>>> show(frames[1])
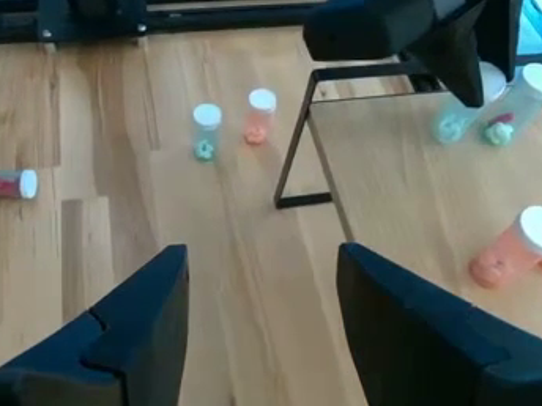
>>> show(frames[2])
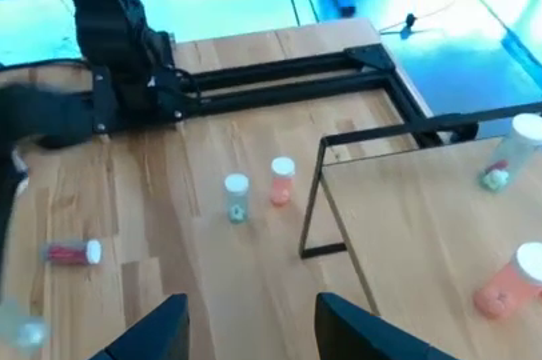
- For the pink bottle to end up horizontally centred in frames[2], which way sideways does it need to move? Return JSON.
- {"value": "left"}
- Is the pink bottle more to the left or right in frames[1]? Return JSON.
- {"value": "right"}
